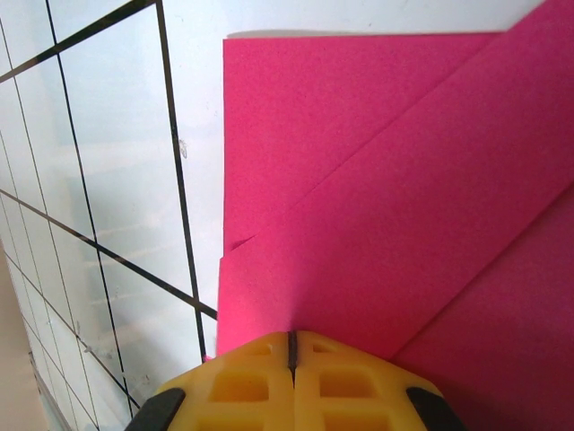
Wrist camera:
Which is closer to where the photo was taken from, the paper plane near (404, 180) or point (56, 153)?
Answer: paper plane near (404, 180)
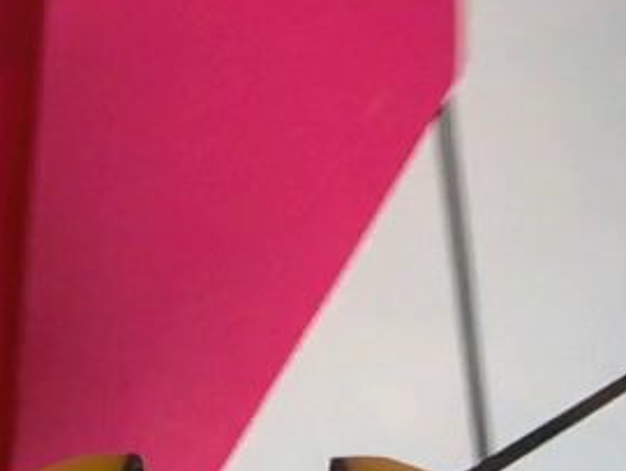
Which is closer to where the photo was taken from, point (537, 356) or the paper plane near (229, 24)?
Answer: paper plane near (229, 24)
